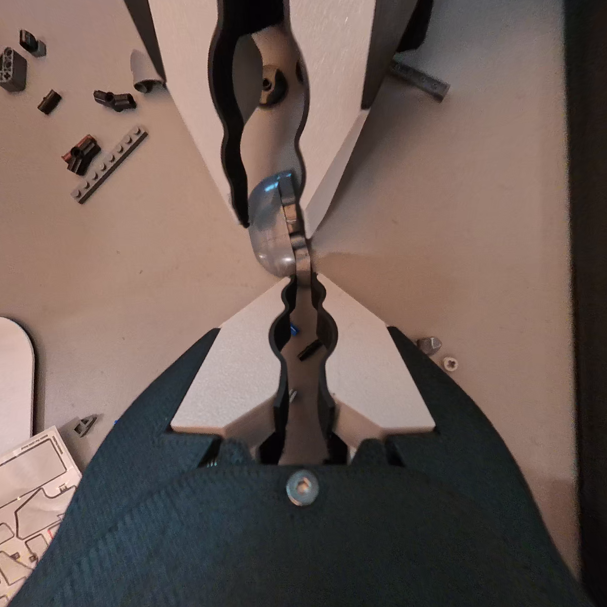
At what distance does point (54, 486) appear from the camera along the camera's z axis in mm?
166

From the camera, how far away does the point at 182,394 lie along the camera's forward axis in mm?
71

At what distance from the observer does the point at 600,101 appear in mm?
132

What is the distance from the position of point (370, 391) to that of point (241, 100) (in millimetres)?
137

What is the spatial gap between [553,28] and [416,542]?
0.827ft

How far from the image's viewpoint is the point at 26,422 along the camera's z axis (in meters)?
0.172

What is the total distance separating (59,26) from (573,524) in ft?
1.438

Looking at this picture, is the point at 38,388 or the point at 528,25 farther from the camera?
the point at 38,388

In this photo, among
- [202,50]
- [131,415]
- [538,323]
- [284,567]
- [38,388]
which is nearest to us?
[284,567]

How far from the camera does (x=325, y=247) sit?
0.521ft

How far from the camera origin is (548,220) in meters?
0.145

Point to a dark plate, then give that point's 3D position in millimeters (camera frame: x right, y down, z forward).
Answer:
(268, 235), at (-20, -39, 150)

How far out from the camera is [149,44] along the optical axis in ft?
0.304

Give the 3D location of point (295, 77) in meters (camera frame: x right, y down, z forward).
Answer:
(-0.004, -0.140, 0.163)

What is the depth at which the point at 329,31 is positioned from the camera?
78 mm

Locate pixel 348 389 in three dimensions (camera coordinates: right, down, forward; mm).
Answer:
(13, 24, 72)

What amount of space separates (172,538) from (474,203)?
187mm

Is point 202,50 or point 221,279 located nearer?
point 202,50
